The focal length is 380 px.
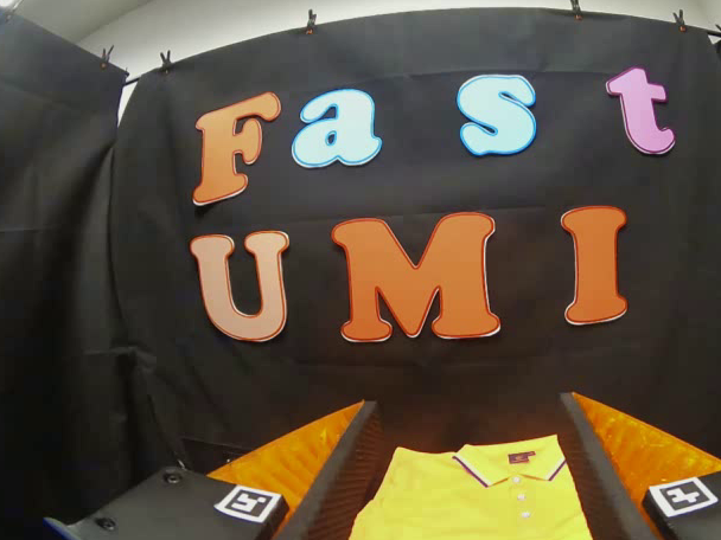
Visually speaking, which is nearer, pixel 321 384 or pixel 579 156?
pixel 579 156

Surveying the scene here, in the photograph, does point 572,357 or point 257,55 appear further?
point 257,55

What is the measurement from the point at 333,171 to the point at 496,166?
39.6cm

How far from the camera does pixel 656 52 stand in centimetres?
69.0

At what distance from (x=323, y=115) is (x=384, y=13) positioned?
0.43m

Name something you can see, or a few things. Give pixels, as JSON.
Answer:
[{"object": "yellow polo shirt", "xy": [472, 518]}]

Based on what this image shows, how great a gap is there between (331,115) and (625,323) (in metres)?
0.97

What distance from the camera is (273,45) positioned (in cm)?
97.0

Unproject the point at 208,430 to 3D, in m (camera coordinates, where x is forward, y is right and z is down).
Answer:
(1.044, -0.530, 0.581)

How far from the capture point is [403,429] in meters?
0.90

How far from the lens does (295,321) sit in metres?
0.95

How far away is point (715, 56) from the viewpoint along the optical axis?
2.026 ft

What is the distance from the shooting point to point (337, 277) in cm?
91.2

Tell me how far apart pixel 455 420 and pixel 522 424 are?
0.17 metres

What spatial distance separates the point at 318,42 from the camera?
0.94m

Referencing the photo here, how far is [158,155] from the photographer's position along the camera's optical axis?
1047mm

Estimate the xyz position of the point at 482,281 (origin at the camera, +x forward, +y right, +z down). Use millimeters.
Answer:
(835, 273, 31)
